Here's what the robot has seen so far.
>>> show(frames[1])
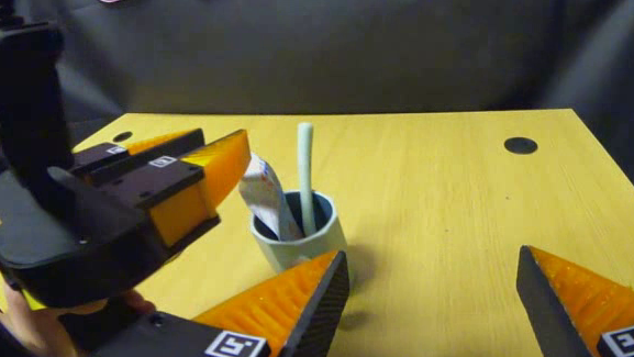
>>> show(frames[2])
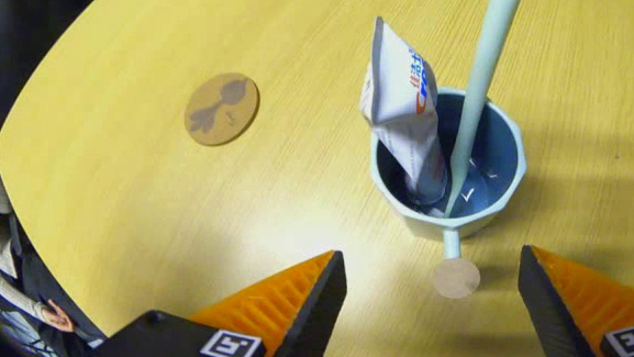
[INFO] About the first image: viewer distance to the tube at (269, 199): 0.266 metres.
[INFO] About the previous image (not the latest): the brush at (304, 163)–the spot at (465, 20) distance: 0.448 metres.
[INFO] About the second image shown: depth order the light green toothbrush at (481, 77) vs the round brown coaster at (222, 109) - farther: The round brown coaster.
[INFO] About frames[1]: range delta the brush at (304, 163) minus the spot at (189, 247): -0.128 metres.
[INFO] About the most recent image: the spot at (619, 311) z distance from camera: 0.072 metres.
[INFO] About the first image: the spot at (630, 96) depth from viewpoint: 0.506 metres.
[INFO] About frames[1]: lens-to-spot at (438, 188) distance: 0.441 metres.
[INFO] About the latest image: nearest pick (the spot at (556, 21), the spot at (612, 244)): The spot at (612, 244).
